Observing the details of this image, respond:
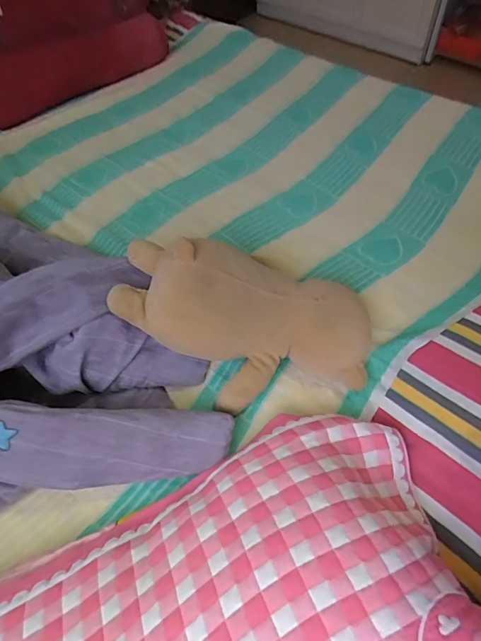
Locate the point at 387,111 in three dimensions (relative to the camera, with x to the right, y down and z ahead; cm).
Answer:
(41.2, -58.7, 116.8)

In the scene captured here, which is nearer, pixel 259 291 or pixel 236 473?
pixel 236 473

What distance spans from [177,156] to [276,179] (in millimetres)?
270

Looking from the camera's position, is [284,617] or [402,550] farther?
[402,550]

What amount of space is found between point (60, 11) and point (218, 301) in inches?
39.83

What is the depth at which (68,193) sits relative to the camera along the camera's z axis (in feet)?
3.397

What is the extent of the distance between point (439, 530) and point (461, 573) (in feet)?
0.176

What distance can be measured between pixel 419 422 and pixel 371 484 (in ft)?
0.497

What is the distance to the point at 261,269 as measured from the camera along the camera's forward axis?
0.715m

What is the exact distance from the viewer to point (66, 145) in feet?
4.000

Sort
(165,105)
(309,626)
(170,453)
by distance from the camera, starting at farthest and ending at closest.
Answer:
(165,105) → (170,453) → (309,626)

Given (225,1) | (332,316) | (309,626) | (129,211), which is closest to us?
(309,626)

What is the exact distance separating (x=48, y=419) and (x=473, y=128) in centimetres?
122.0

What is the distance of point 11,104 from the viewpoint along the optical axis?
1.194 metres

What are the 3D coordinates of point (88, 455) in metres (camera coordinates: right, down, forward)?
(-0.212, 0.188, 0.580)

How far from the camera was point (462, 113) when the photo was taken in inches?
46.09

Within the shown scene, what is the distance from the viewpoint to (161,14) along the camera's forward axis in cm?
146.4

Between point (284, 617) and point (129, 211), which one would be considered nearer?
point (284, 617)

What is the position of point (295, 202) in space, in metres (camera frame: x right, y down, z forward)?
(0.132, -0.283, 0.999)

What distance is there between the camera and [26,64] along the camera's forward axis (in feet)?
3.993

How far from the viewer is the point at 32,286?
0.613 meters

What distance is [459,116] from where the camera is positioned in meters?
1.171

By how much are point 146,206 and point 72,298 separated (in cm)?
44.1
